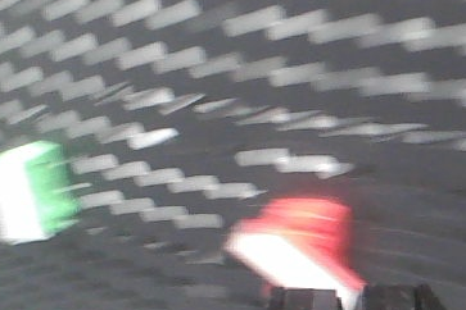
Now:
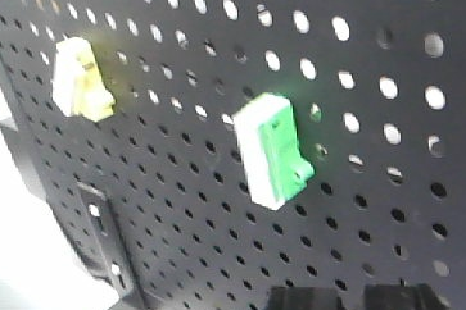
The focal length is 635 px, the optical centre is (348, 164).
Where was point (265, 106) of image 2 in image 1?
[34, 148]
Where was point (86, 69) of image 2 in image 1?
out of view
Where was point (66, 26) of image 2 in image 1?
out of view
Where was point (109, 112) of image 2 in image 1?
out of view
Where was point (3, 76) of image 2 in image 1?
out of view
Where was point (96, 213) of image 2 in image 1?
out of view
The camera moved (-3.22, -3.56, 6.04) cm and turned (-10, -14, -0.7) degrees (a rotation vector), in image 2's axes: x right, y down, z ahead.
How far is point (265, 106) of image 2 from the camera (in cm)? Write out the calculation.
Match in image 1: (34, 148)
Lens distortion: small
Corrected for the turn = (34, 148) rotated by (10, 14, 0.7) degrees = (207, 38)
Disparity in y = 38 - 106 = -68 px
Pixels from centre = 38 - 164 = -126 px
Depth = (focal length * move down - pixels from centre * move ahead) / disparity = (635 * (-3.56) - (-126) * 6.04) / (-68) = (-2260.6 - (-761.04)) / (-68) = -1499.56 / (-68) = 22.1 cm
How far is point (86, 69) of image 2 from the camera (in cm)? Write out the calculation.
Match in image 1: out of view, so can't triangulate
Depth by eye: about 28.9 cm
